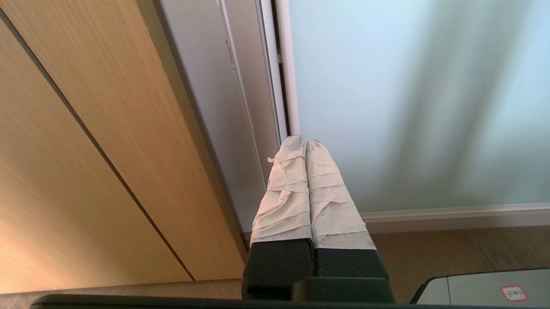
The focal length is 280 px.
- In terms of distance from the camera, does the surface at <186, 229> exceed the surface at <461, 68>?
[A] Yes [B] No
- A
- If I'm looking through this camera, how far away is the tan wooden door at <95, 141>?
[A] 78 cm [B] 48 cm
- B
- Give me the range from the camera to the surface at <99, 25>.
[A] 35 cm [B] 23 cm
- A
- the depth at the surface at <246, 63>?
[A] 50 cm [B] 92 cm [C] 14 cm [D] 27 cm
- A
